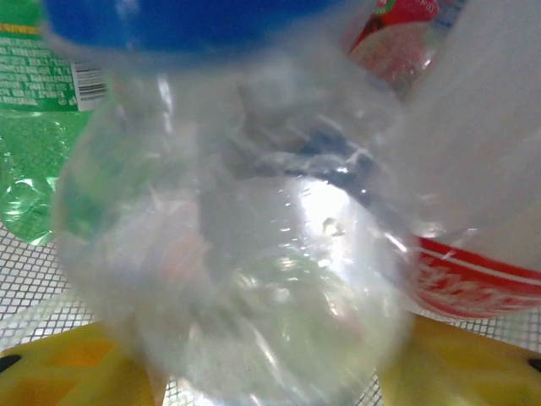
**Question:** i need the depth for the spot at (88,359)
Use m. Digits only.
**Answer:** 0.072

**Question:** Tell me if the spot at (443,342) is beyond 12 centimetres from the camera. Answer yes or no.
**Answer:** no

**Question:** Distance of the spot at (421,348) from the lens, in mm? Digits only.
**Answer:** 68

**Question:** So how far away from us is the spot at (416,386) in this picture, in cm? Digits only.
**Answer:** 6.7

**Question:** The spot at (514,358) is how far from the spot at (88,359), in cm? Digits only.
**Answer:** 8.7

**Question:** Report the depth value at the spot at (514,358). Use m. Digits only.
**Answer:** 0.064

